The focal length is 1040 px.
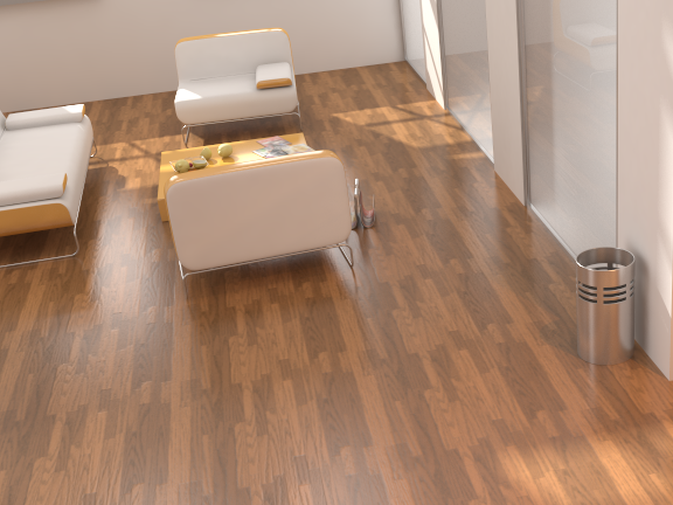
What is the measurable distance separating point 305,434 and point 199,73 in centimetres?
487

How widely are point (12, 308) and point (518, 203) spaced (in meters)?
2.92

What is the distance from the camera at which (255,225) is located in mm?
5378

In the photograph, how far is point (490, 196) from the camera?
6370mm

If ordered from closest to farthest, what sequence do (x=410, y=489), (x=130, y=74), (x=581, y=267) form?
(x=410, y=489)
(x=581, y=267)
(x=130, y=74)

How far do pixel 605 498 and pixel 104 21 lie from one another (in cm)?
721

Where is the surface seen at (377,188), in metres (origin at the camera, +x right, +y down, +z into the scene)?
(0.27, -0.41, 6.73)

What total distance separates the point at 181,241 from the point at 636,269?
2275mm

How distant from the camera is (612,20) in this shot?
432 cm

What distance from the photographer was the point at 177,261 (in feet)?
19.7

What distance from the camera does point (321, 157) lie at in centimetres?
533

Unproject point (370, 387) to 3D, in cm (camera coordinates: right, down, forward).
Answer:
(15, 58, 445)

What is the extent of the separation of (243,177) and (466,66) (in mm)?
2589

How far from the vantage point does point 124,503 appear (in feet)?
12.8

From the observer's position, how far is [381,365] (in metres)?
4.61

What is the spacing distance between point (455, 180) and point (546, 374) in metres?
2.55

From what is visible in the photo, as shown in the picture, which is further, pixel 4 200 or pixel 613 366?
pixel 4 200

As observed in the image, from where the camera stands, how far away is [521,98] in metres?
5.90

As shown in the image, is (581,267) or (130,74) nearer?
(581,267)

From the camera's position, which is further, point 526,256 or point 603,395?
point 526,256

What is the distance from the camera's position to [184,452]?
13.7ft

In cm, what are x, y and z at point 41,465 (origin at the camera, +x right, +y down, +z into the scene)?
(-117, 85, 421)

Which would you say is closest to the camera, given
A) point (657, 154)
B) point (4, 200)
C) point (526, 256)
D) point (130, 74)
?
point (657, 154)
